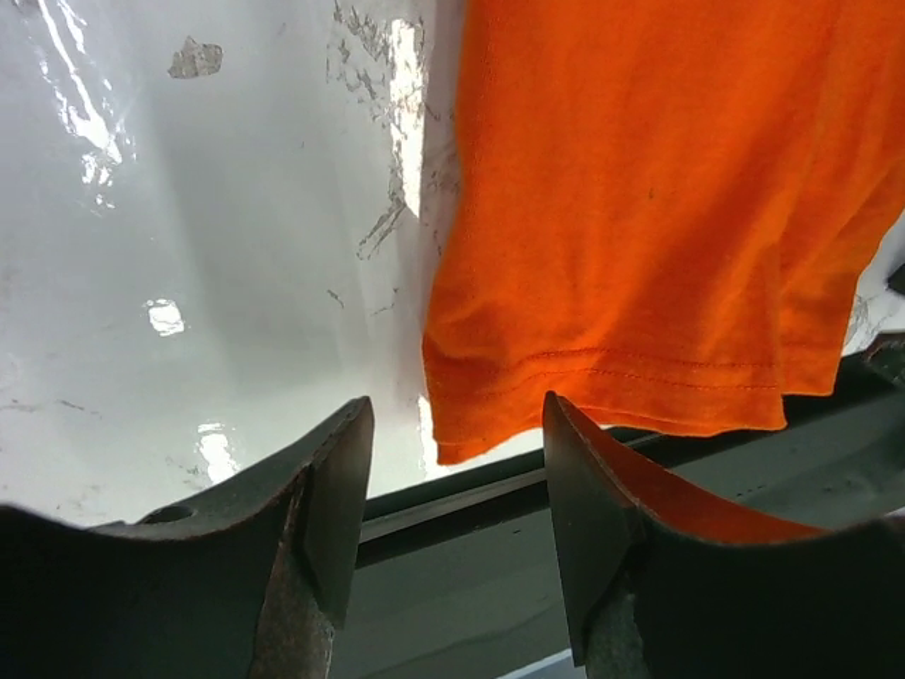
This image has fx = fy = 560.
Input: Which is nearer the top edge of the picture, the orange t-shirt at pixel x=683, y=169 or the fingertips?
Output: the orange t-shirt at pixel x=683, y=169
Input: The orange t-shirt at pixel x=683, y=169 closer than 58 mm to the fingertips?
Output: no
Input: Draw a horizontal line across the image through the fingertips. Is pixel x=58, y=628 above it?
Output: no
